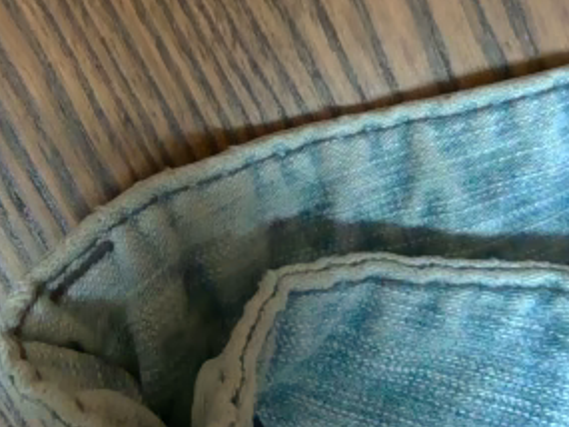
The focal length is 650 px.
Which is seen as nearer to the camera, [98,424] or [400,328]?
[98,424]

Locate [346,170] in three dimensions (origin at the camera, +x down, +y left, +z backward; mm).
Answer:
(-6, -9, -96)

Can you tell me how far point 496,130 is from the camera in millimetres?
98

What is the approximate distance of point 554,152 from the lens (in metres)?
0.100

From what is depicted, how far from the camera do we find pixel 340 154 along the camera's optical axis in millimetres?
95

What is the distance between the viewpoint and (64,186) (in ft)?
0.302

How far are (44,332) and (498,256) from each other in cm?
6.9

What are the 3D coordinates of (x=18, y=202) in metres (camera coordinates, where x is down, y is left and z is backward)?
(-0.002, 0.039, -0.091)

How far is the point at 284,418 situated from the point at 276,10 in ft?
0.199

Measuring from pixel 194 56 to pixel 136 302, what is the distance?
37mm

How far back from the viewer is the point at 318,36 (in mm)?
94

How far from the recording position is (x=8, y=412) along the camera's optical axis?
0.098 meters

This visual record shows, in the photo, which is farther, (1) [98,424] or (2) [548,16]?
(2) [548,16]

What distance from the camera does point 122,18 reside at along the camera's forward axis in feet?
0.290

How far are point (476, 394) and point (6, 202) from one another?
77 millimetres

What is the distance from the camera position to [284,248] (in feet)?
0.319

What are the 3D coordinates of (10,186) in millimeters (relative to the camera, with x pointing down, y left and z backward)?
(-4, 40, -90)

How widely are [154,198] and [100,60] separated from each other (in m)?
0.021

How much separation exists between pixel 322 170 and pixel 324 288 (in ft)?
0.056

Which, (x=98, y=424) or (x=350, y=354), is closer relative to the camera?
(x=98, y=424)

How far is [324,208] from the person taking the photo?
0.318ft
